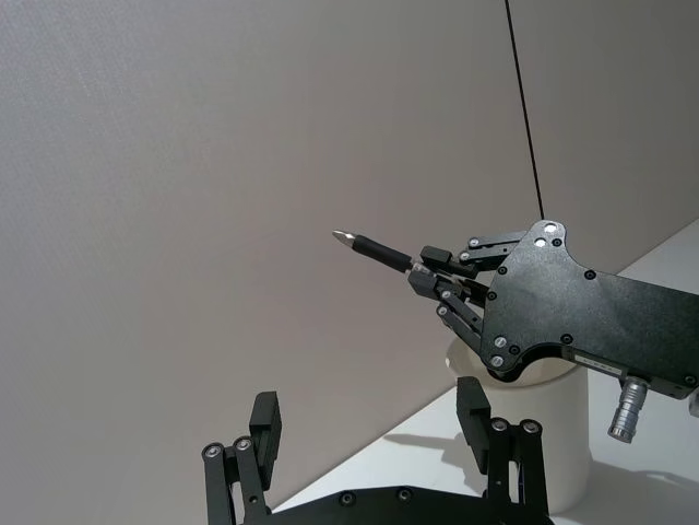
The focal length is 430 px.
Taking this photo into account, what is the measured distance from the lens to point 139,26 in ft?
0.876

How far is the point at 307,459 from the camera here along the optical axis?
0.363 meters

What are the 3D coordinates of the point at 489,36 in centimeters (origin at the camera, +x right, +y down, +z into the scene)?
(13.1, -20.8, 40.5)

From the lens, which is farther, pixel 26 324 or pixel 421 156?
pixel 421 156

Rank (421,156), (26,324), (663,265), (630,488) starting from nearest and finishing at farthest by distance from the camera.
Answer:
(26,324)
(630,488)
(421,156)
(663,265)

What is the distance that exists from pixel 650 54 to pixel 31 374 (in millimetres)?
690

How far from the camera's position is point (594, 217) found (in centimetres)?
50.9

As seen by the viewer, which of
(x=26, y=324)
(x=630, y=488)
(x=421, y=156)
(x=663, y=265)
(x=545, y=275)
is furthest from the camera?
(x=663, y=265)

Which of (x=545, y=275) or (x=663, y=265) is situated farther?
(x=663, y=265)

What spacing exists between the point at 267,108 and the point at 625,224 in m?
0.472

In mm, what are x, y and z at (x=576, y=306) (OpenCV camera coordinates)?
(108, 24, 206)

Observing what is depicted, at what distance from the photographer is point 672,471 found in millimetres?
290

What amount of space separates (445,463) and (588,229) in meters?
0.325

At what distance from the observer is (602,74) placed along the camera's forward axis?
483mm

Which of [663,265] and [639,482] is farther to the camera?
[663,265]

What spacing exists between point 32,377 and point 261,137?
213 millimetres

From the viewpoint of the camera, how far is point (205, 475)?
146mm

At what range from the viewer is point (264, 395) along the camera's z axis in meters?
0.172

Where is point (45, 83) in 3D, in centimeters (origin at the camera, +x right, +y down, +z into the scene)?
(-17.8, -10.0, 24.7)

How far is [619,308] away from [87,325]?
30.2cm

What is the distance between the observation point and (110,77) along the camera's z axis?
26.3cm

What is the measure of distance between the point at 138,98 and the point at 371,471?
1.104ft

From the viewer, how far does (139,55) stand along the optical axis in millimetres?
269
